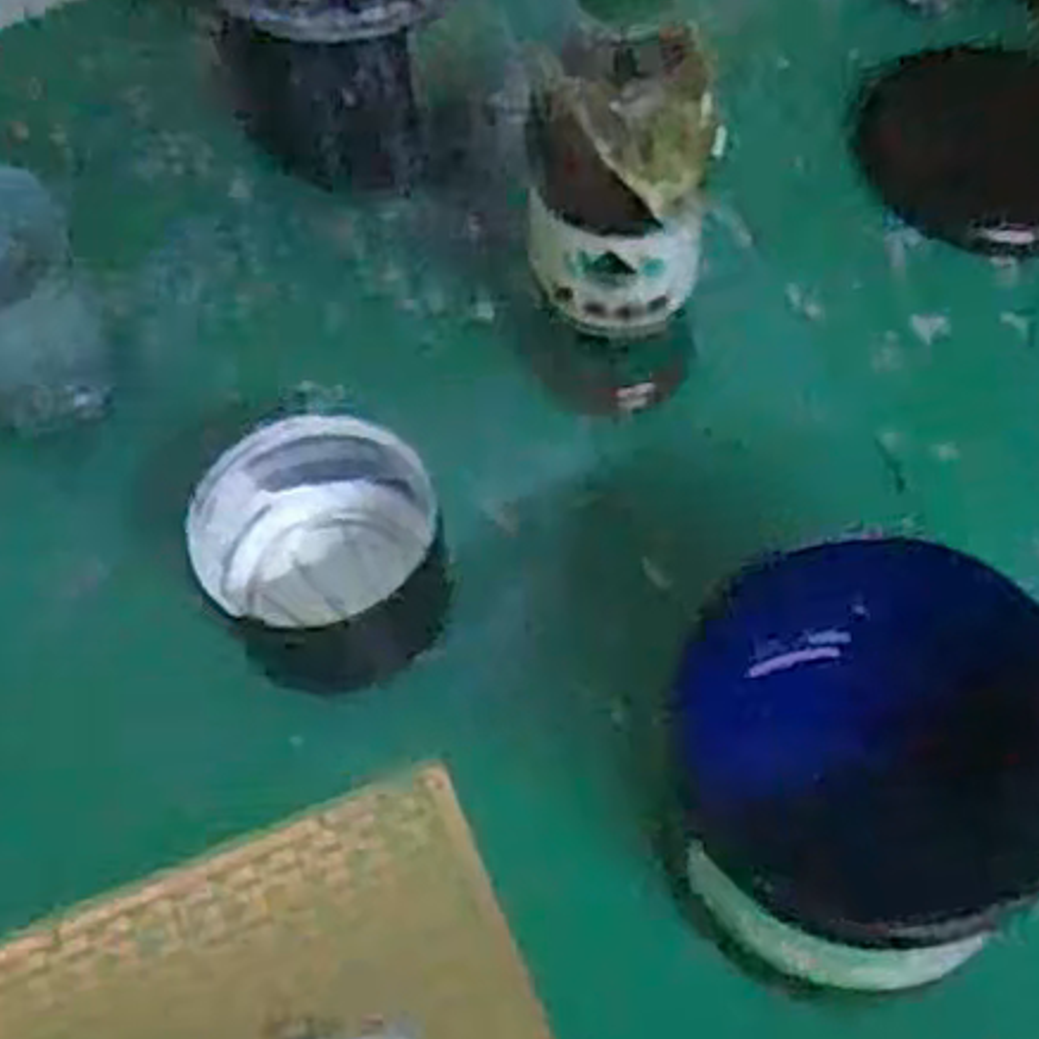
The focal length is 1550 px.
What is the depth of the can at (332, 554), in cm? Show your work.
Edges: (317, 412), (317, 692)
Actual size ≈ 10.6 cm
Size in the image = 692 − 412 = 280 px
Distance = focal length × actual size / size in the image = 1550 × 10.6 / 280 = 58.7 cm
